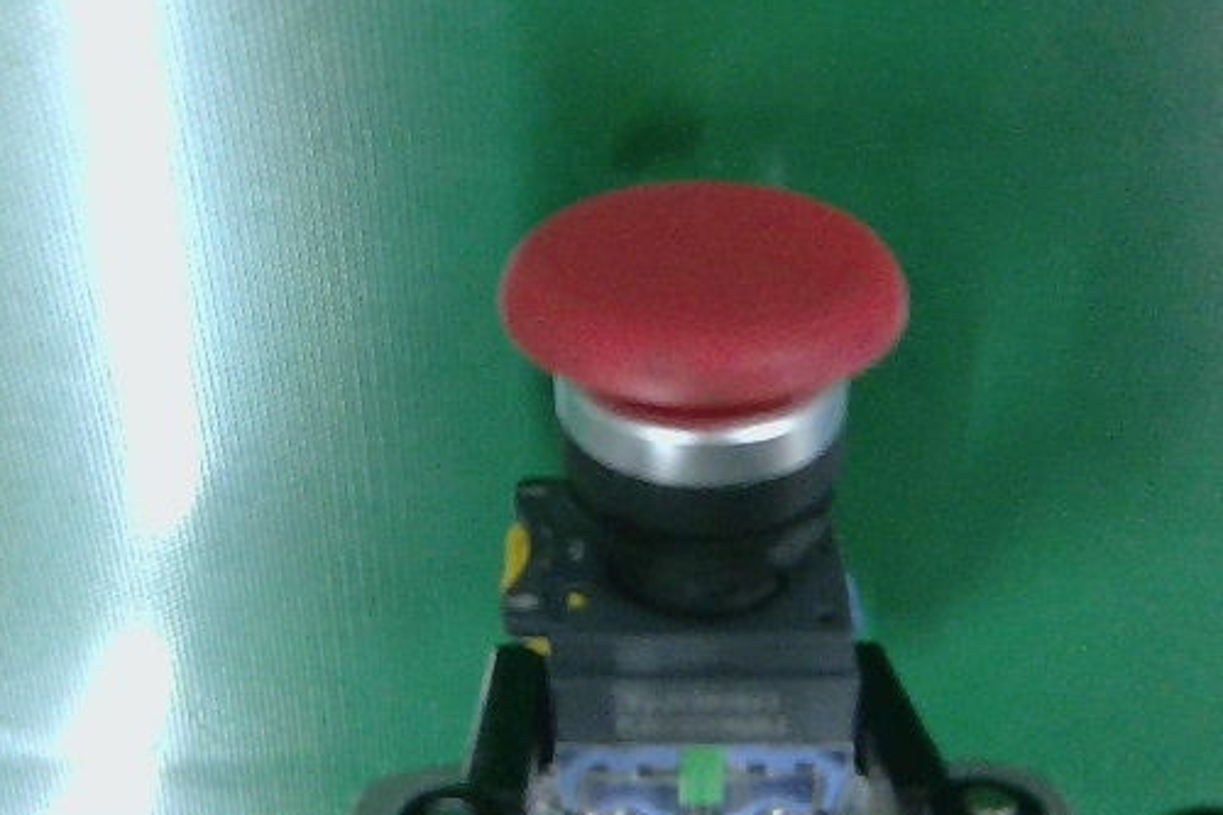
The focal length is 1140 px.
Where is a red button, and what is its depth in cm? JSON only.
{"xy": [690, 302], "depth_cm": 11.8}
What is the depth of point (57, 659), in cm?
17.0
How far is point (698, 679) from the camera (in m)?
0.132
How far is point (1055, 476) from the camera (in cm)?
15.6
